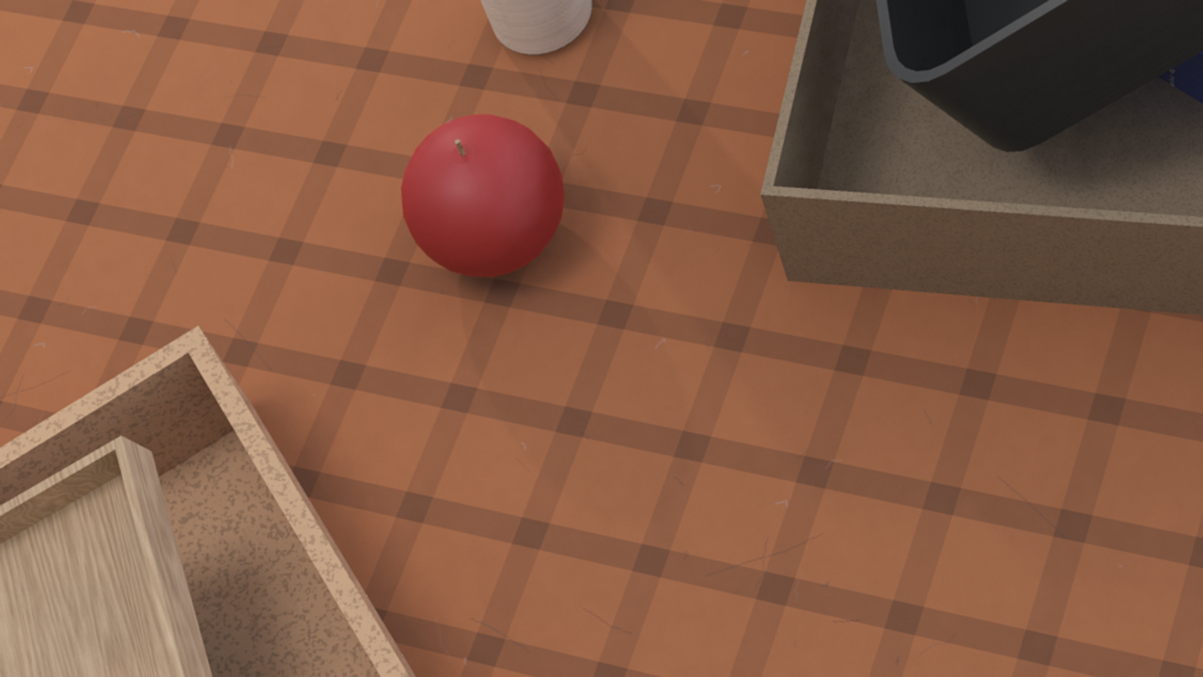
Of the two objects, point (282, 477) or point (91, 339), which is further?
point (91, 339)

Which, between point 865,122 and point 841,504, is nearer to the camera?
point 841,504

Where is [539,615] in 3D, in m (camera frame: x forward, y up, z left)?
(1.243, -0.125, 0.028)

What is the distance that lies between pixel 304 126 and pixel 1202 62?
45.7 cm

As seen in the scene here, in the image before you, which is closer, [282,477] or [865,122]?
[282,477]

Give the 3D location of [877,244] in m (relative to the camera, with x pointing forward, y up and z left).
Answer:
(1.256, 0.043, -0.126)

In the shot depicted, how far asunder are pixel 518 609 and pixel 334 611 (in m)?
0.087

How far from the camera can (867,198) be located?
4.027ft

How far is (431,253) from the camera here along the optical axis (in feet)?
4.302

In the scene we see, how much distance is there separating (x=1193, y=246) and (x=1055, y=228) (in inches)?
2.35

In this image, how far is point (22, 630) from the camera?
1208mm

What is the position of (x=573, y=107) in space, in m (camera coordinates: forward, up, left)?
(1.385, 0.116, 0.014)

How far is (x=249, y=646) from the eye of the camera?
126.5 centimetres

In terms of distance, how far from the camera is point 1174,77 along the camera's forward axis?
1.300m

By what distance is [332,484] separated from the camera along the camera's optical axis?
130.3 cm

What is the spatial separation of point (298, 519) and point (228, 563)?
95 mm

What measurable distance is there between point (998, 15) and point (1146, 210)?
11.5 centimetres

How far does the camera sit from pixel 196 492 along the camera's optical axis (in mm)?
1315

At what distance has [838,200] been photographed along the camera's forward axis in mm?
1231

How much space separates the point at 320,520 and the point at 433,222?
0.492 feet

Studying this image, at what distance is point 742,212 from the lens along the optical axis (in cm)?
133.0
